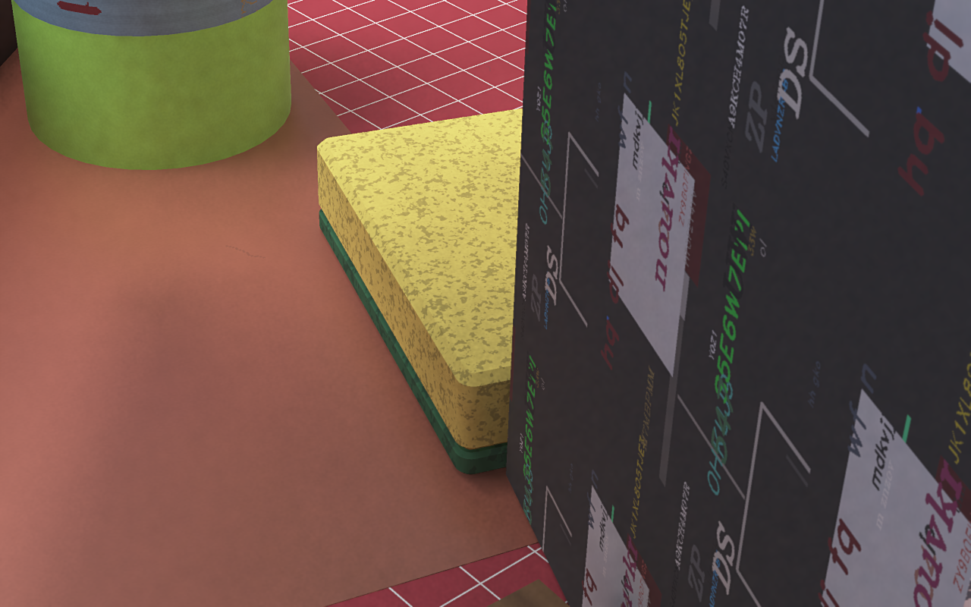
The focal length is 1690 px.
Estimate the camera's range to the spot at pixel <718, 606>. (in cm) 25.1 centimeters
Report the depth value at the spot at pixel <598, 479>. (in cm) 29.9 centimeters
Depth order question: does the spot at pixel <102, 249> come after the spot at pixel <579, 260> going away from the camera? yes
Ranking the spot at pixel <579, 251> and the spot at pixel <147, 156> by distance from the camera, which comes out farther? the spot at pixel <147, 156>
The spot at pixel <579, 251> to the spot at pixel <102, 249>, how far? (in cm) 18.0 centimeters
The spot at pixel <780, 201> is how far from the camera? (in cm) 21.2 centimeters
